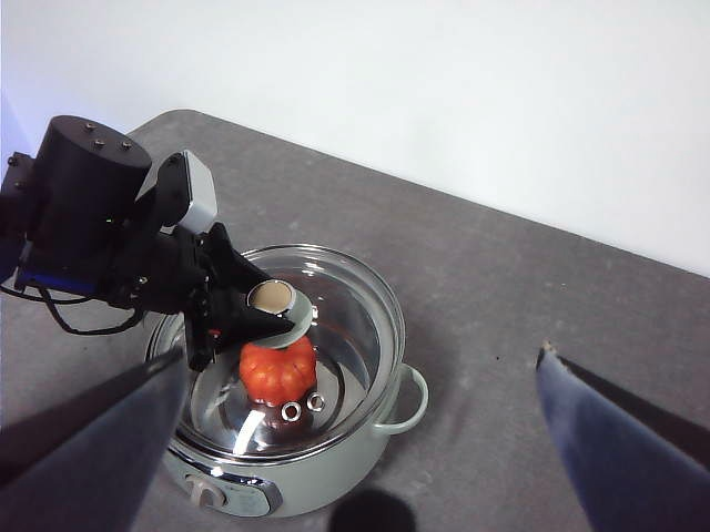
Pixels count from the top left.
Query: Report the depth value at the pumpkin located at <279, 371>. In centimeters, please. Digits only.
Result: 48.7
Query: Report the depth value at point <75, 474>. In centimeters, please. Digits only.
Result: 8.4
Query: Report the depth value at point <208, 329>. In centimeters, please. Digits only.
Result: 38.8
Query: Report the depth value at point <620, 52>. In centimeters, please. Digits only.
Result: 62.2
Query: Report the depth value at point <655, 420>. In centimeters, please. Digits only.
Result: 9.2
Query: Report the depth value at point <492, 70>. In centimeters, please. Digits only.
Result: 71.2
